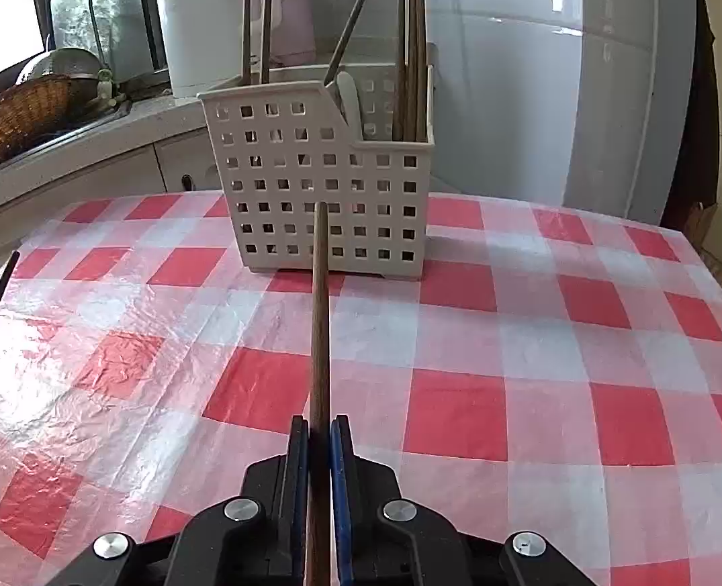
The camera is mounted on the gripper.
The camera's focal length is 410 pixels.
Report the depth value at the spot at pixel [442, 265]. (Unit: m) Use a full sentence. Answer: The distance from the camera to the spot at pixel [442, 265] is 0.328m.
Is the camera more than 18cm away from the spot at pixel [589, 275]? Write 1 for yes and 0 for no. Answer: 1
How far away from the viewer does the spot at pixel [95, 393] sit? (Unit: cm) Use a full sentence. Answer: From the viewpoint of this photo, the spot at pixel [95, 393] is 22.8cm away.
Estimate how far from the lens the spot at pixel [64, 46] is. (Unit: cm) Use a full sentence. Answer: In this image, the depth of the spot at pixel [64, 46] is roughly 69.7cm.
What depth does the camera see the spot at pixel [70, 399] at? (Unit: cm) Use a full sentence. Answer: Measured from the camera, the spot at pixel [70, 399] is 22.4cm away.
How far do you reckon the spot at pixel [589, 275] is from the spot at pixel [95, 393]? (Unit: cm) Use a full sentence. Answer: A straight line from the spot at pixel [589, 275] to the spot at pixel [95, 393] would be 39.2cm long.
